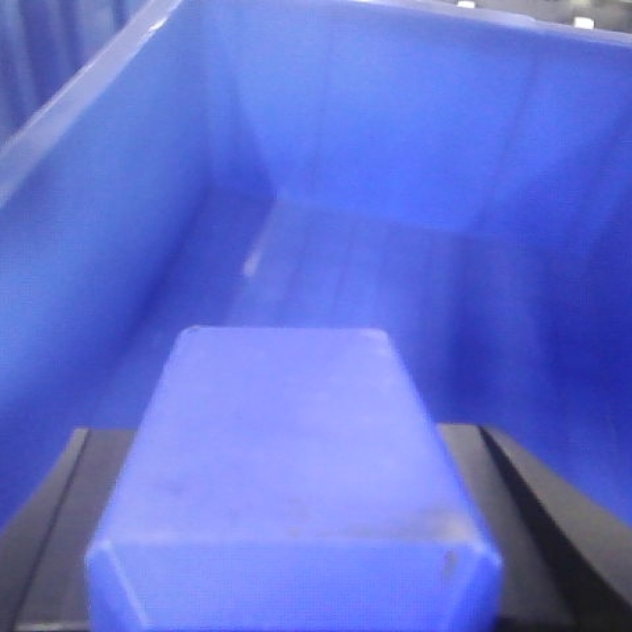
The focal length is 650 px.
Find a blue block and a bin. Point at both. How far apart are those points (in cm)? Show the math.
Blue block: pixel (289, 497), depth ≈ 7.3 cm
Bin: pixel (473, 184), depth ≈ 49.3 cm
Gap across the image ≈ 17.8 cm
Depth gap = 49.3 - 7.3 = 42.0 cm
Straight-line distance = sqrt(gap across the image^2 + depth gap^2) = sqrt(17.8^2 + 42.0^2) = 45.6 cm
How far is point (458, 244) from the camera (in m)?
0.52
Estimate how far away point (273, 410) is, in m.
0.09
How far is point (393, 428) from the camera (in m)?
0.09
